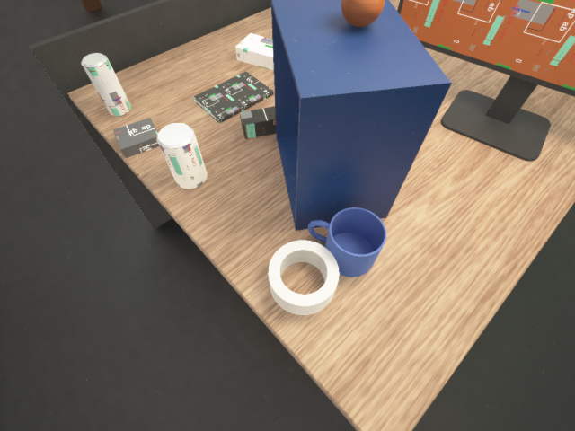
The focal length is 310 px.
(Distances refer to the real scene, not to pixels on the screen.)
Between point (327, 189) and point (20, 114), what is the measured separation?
2.228 metres

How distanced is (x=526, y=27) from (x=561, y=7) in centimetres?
5.3

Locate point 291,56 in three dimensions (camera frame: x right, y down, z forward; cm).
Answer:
(0.5, -20.3, 39.8)

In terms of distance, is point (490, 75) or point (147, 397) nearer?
point (490, 75)

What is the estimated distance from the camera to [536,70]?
63.3 cm

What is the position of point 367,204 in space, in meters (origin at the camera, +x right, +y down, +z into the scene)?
(0.143, -0.020, 0.557)

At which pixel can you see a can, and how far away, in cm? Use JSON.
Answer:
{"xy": [106, 83], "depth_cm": 69.8}

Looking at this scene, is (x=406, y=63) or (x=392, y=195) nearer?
(x=406, y=63)

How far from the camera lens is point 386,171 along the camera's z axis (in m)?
0.488

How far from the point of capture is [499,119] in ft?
2.457

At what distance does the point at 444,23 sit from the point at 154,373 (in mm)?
1332

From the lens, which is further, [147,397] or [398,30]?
[147,397]

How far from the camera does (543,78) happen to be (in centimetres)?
63.6

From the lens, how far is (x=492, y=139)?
71.4 centimetres

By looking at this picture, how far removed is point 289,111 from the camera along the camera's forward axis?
0.665 m

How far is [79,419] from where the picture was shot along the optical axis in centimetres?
103.0

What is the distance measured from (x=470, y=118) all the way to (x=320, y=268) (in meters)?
0.544

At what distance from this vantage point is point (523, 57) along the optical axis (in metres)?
0.630

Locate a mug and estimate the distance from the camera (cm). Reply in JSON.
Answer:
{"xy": [352, 238], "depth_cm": 57.9}

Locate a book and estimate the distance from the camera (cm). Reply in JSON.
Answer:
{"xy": [233, 96], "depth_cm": 79.7}
